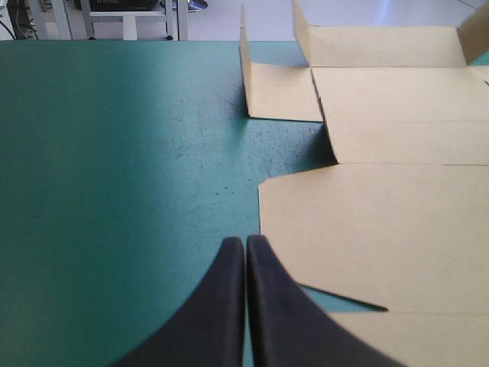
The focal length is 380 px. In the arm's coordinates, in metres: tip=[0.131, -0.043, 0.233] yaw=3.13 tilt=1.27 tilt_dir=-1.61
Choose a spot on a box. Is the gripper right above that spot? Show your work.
Box: at (382, 215)
Going straight down, the gripper lands: below the image
Gap right in the image ≈ 0.161 m
Gap up in the image ≈ 0.197 m
Image right, in the arm's axes = (cos(yaw), sin(yaw)) = (cos(3.13), sin(3.13)) = (-1.000, 0.012)
Image up, in the arm's axes = (-sin(yaw), cos(yaw)) = (-0.012, -1.000)
Move = gap right × image right + gap up × image up = 0.161 × (-1.000, 0.012) + 0.197 × (-0.012, -1.000) = (-0.163, -0.195) m
Goal = tip + move = (0.131, -0.043) + (-0.163, -0.195) = (-0.032, -0.238) m
Distance to move = √((-0.163)² + (-0.195)²) = 0.254 m
Lined up (within 0.02 m)? 0.254 ≥ 0.02, so no
